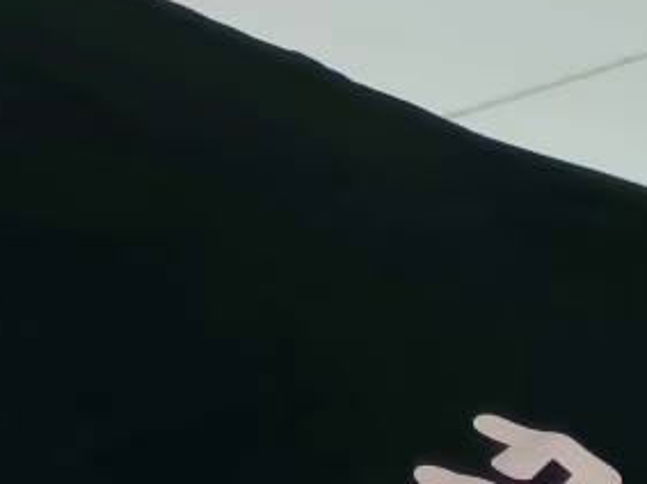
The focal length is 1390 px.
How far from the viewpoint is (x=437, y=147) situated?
58.5 centimetres

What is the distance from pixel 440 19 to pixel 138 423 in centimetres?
43.8

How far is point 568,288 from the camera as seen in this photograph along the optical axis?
0.492 metres

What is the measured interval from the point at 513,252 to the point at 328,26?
254mm

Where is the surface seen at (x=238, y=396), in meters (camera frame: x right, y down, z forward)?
(-0.024, 0.044, 0.403)

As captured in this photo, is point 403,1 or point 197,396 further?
point 403,1

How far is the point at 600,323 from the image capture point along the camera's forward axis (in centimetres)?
47.3

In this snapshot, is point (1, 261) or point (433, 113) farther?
point (433, 113)

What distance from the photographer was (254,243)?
1.605 ft

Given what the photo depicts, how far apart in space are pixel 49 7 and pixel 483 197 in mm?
246

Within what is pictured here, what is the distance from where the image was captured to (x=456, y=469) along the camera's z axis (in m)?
0.388

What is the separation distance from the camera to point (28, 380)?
396mm

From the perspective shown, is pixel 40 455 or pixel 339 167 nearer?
pixel 40 455

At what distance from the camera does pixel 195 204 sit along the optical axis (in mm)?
508

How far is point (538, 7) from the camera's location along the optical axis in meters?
0.821

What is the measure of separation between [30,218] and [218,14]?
0.264 m

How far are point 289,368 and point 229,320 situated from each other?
30 mm

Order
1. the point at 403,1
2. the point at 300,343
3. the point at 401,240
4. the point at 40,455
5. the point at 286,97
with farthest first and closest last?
the point at 403,1 > the point at 286,97 > the point at 401,240 > the point at 300,343 > the point at 40,455

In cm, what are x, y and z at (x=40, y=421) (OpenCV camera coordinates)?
(-7.5, 4.8, 37.9)

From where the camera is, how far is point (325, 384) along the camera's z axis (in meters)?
0.416

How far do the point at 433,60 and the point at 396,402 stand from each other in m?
0.325

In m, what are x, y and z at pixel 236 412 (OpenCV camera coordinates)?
(-0.024, 0.048, 0.396)

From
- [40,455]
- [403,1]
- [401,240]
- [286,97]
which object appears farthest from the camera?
[403,1]
